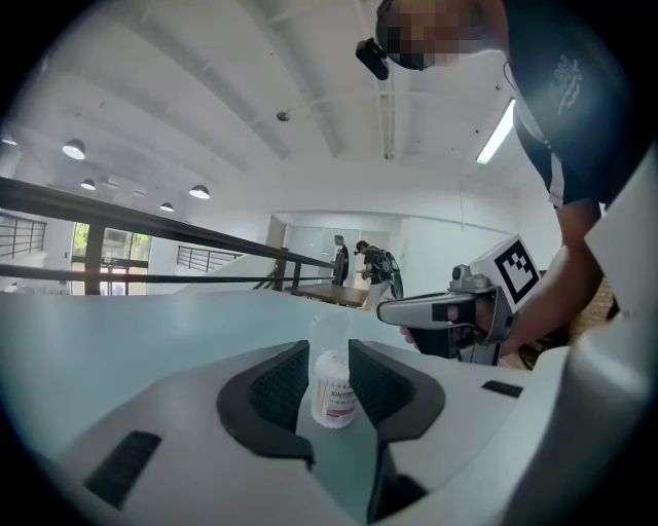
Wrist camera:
What's the range from the camera to pixel column 330, row 218?
=> roughly 4.36 metres
the depth at pixel column 367, row 229?
=> roughly 4.62 metres
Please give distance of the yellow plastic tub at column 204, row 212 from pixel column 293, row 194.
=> I don't see any yellow plastic tub in this image.
